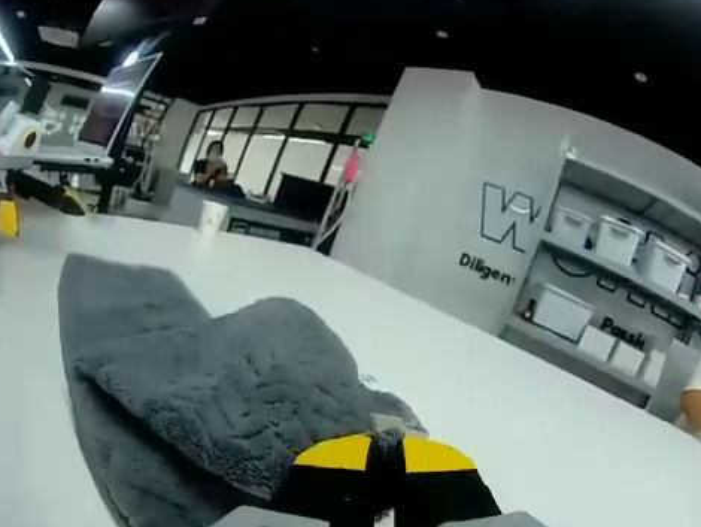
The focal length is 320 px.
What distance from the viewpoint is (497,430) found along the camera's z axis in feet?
0.948

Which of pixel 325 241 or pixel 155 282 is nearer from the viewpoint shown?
pixel 155 282

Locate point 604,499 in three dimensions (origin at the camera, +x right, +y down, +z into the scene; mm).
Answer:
(257, 236, 171)

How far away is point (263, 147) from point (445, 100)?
3.253 m

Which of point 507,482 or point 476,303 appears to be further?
point 476,303

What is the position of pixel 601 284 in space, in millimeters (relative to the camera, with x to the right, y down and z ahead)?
(1892, 113, 1834)

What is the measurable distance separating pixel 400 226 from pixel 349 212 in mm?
509

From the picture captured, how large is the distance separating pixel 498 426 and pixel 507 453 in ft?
0.185

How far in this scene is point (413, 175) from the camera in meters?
2.691

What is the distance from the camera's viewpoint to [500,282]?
7.566 feet

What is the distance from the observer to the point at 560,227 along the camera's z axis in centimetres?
169.4

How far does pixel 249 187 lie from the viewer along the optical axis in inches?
192.47

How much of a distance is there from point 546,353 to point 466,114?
212.5 cm

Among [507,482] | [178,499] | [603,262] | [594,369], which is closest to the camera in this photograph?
[178,499]

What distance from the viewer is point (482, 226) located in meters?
2.425

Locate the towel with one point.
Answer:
(209, 382)

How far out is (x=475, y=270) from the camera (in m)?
2.434

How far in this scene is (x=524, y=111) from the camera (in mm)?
2258
